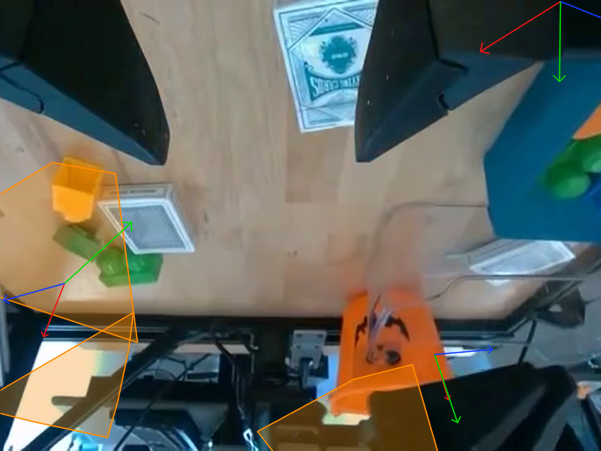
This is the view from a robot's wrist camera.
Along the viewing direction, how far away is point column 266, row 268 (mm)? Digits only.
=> 495
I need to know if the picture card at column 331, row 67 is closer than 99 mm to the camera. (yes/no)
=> No
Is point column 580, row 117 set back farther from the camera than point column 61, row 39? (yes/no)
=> Yes
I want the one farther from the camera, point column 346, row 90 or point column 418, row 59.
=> point column 346, row 90
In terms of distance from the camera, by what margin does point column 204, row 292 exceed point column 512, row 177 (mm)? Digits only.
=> 262
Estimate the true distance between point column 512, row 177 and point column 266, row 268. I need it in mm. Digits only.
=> 297
